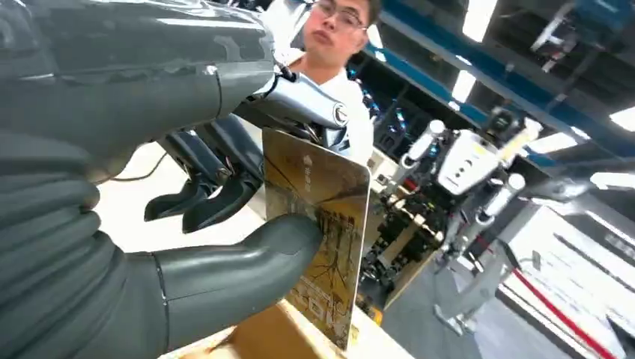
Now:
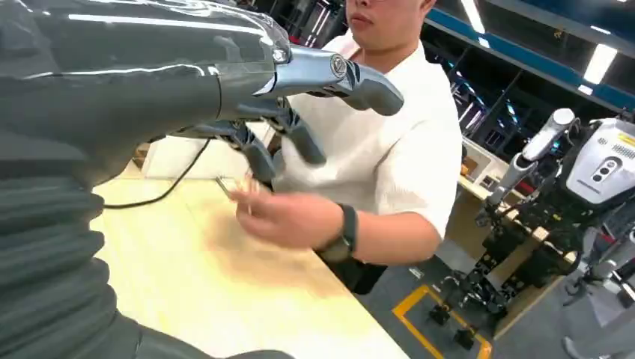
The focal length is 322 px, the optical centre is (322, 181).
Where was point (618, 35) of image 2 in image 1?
[475, 66]
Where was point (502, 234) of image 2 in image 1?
[392, 220]
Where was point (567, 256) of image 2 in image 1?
[437, 236]
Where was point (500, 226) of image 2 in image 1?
[391, 214]
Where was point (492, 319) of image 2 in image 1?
[383, 292]
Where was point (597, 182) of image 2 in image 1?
[457, 179]
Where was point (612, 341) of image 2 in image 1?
[465, 302]
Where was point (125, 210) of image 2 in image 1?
[130, 183]
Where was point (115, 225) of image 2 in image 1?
[128, 194]
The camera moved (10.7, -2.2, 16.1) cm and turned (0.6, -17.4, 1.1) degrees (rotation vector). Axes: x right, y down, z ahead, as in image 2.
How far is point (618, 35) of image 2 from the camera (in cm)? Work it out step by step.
Match in image 1: (475, 66)
Lens distortion: small
With the camera's turn undone = (475, 66) rotated by (-0.6, 17.4, -1.1) degrees = (616, 39)
Shift in y = 39 - 35 = 4 px, too small to triangulate
Estimated depth ≈ 286.1 cm
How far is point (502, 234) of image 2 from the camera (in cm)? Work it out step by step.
Match in image 1: (392, 220)
Lens distortion: small
With the camera's turn undone = (392, 220) rotated by (-0.6, 17.4, -1.1) degrees = (507, 226)
Shift in y = 226 - 234 = -8 px, too small to triangulate
Estimated depth ≈ 175.1 cm
